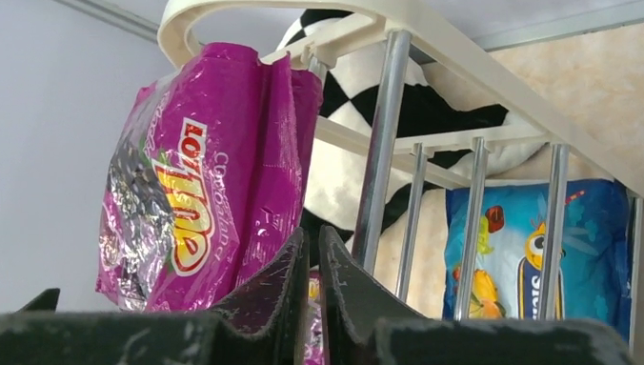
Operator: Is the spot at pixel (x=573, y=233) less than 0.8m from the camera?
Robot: Yes.
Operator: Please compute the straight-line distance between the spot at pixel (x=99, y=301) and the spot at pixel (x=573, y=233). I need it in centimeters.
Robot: About 85.5cm.
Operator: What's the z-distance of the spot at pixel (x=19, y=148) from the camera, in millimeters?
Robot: Somewhere near 742mm.
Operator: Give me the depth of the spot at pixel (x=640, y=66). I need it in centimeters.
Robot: I'd say 40.7cm.
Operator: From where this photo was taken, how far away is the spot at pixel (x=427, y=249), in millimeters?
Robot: Roughly 559mm.
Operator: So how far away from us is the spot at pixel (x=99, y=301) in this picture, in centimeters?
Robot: Roughly 84.2cm.
